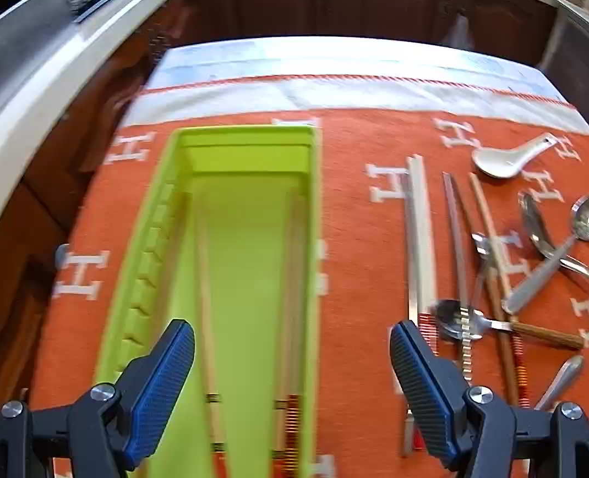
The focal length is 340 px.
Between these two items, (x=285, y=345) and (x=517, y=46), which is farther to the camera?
(x=517, y=46)

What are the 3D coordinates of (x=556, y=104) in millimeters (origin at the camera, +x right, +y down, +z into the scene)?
(415, -211, 383)

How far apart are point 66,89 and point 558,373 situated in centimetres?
51.6

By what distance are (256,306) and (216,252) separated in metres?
0.053

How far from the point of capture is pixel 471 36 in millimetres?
815

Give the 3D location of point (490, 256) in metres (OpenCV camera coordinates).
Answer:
(0.151, 0.013, 0.230)

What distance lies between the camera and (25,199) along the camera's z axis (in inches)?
9.91

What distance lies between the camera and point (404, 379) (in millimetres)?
96

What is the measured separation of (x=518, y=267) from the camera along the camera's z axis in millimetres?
235

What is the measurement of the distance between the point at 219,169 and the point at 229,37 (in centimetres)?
81.2

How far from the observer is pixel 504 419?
0.061m

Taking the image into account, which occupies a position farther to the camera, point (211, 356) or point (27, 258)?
point (27, 258)

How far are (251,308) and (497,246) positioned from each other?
19.9 centimetres

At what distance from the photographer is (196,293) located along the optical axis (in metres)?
0.227

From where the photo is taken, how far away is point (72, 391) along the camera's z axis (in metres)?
0.183

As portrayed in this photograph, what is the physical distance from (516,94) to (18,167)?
1.985ft

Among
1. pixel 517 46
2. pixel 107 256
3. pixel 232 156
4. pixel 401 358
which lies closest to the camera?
pixel 401 358

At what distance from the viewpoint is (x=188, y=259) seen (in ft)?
0.795

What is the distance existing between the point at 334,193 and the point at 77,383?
0.815 ft

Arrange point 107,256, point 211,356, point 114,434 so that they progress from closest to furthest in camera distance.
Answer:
point 114,434, point 211,356, point 107,256

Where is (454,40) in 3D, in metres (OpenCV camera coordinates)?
(0.492, -0.605, 0.822)

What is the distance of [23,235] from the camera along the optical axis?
25.1cm

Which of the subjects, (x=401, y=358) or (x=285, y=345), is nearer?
(x=401, y=358)
